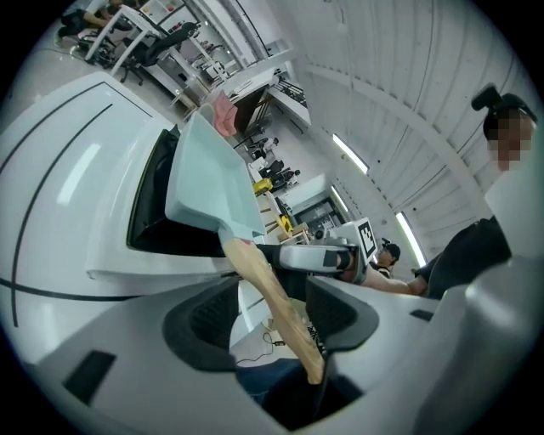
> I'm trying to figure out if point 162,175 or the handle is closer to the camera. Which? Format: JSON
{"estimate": "handle"}
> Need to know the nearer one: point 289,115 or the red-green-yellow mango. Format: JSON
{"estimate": null}
